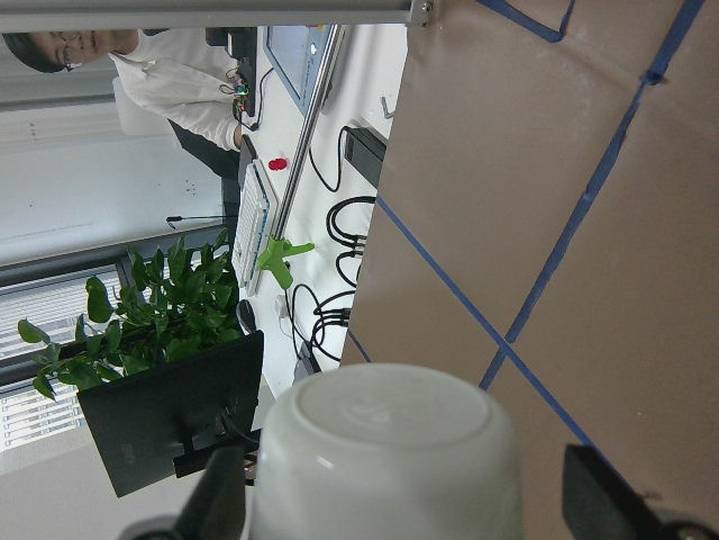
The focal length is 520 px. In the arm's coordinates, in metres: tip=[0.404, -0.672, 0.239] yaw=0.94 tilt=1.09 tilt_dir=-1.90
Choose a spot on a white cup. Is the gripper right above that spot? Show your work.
White cup: pixel (378, 450)
Going straight down, the gripper lands at: (484, 422)
Error right in the picture: about 0.028 m (measured parallel to the ground, though from here the point appears left of the landing spot)
Error up in the picture: about 0.036 m (measured parallel to the ground, though from here the point appears below the landing spot)
Picture right, in the arm's axes = (cos(yaw), sin(yaw)) = (cos(0.94), sin(0.94)) = (0.590, 0.808)
Picture up, in the arm's axes = (-sin(yaw), cos(yaw)) = (-0.808, 0.590)
Move = error right * picture right + error up * picture up = 0.028 * (0.590, 0.808) + 0.036 * (-0.808, 0.590) = (-0.013, 0.044) m
Goal = tip + move = (0.404, -0.672) + (-0.013, 0.044) = (0.391, -0.628) m
Distance to move = sqrt((-0.013)^2 + 0.044^2) = 0.046 m
Lined up (within 0.02 m)? 0.046 >= 0.02, so no
